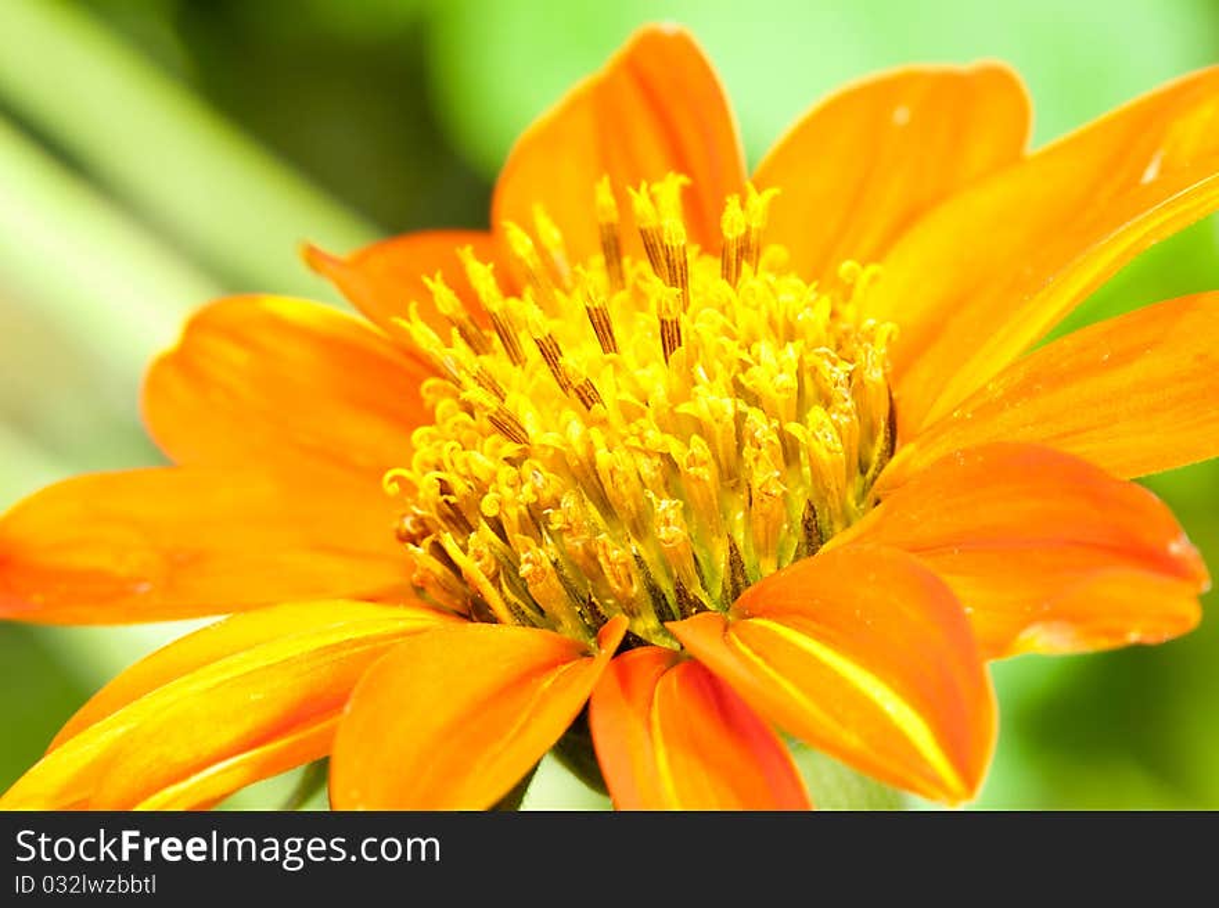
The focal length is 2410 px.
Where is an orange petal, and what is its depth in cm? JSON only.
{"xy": [1045, 549], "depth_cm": 11.9}
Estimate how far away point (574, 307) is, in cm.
15.7
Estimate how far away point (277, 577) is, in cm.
15.1
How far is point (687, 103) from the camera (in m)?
0.17
